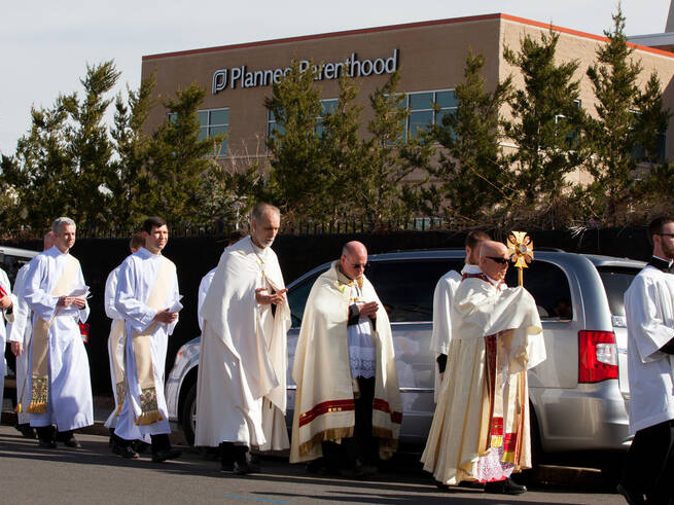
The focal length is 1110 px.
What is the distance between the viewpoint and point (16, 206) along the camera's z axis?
24.3m

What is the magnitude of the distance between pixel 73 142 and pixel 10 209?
2.13m

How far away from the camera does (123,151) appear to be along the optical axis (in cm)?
2347

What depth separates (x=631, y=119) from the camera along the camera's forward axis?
68.1 ft

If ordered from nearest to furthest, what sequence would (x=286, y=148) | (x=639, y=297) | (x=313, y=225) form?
(x=639, y=297) → (x=313, y=225) → (x=286, y=148)

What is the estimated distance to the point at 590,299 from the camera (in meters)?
8.31

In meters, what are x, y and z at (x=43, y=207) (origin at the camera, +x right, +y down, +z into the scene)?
(-6.16, -0.95, 23.22)

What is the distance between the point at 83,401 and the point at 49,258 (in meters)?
1.44

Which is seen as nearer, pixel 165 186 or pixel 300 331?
pixel 300 331

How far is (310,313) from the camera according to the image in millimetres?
9195

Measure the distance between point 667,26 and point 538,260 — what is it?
53.6 metres

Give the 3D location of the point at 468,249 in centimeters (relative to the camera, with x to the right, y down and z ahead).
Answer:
(103, -2, 861)

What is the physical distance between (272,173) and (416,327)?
13.5 metres

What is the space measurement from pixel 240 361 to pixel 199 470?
986 millimetres

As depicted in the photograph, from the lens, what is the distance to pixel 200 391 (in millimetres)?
9016

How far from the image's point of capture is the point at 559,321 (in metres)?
8.42

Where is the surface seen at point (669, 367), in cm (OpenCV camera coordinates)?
(210, 73, 697)

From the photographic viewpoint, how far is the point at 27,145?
78.6 feet

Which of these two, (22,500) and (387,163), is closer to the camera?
(22,500)

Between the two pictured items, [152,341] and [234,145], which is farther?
[234,145]

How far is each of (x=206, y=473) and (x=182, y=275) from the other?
738cm

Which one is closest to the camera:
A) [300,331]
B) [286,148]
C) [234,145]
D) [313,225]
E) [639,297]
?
[639,297]

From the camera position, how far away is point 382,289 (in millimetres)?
9758
